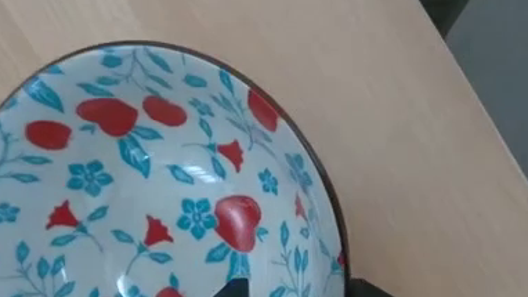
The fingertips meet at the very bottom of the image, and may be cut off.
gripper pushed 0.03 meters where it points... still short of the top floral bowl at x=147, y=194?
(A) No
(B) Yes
(B) Yes
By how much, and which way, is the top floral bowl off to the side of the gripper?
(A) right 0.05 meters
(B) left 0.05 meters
(B) left 0.05 meters
